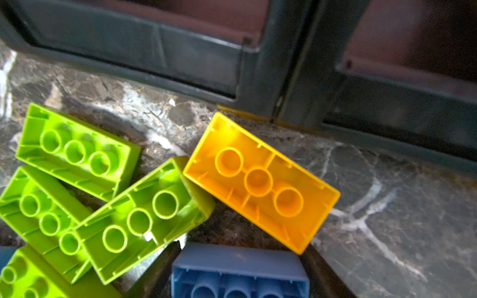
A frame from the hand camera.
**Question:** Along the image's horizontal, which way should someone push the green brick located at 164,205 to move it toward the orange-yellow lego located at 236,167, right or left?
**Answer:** right

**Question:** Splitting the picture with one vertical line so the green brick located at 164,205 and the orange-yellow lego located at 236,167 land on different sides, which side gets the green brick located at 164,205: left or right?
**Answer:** left

